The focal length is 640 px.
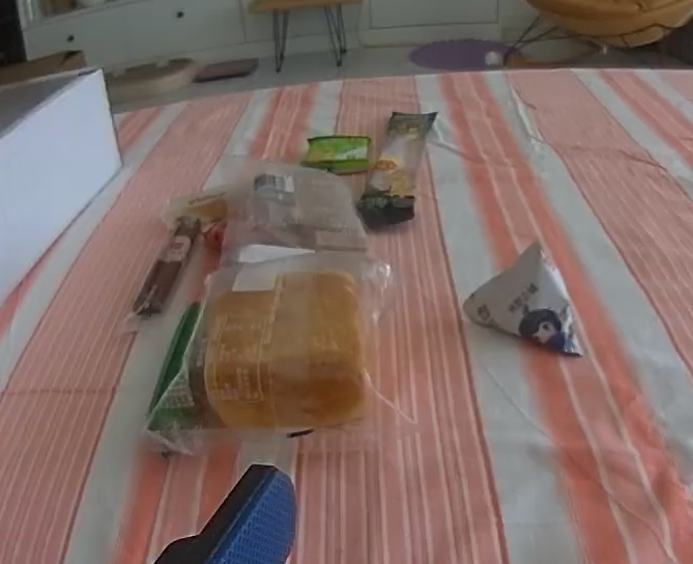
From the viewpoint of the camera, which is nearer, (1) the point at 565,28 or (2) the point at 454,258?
(2) the point at 454,258

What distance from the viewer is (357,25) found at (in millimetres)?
2835

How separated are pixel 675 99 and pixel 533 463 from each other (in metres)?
0.543

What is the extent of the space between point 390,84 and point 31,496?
58.7 centimetres

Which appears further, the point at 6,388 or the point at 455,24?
the point at 455,24

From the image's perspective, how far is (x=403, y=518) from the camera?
24.6 cm

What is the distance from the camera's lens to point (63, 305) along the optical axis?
0.416 metres

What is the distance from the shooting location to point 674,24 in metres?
1.810

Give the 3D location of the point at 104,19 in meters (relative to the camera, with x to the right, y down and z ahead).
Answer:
(-1.275, -1.258, 2.834)

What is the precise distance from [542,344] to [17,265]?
0.382 meters

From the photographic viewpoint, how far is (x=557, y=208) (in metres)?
0.438

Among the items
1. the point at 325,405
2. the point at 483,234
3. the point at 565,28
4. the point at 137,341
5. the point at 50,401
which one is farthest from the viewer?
the point at 565,28

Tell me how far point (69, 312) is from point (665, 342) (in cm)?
37.2

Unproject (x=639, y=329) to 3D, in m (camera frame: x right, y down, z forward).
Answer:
(0.158, 0.026, 0.320)

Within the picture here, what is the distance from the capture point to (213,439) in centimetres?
27.4

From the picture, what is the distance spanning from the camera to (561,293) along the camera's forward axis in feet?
1.020

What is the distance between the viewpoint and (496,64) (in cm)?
220.3
